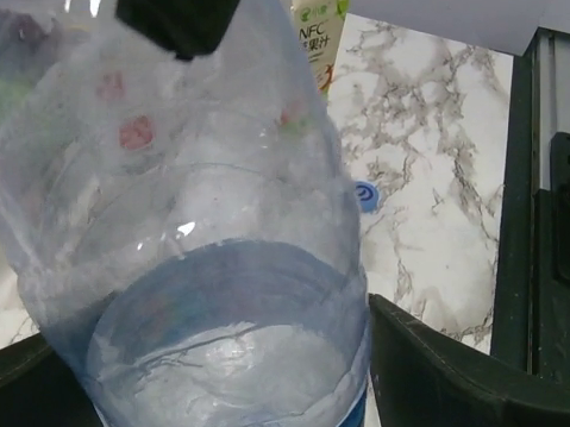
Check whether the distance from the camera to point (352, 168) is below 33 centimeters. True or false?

false

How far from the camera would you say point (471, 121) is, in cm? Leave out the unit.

53.2

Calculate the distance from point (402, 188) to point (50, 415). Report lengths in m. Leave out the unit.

0.403

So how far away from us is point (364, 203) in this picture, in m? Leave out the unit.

0.428

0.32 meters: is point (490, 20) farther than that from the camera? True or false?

true

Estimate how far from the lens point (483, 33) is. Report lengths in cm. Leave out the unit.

67.5

